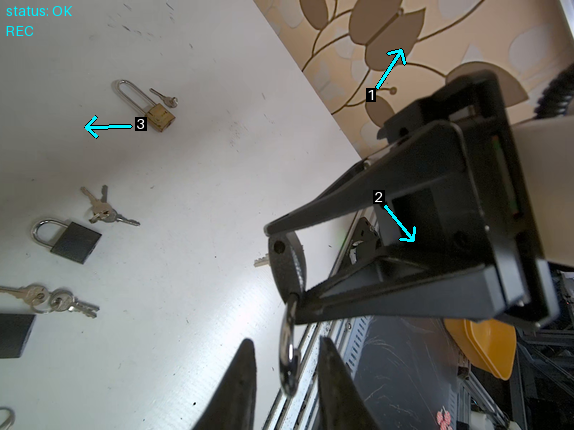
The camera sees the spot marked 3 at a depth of 28.2 centimeters.
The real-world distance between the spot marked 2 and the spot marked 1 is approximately 56.1 centimeters.
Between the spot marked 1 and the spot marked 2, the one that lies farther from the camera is the spot marked 1.
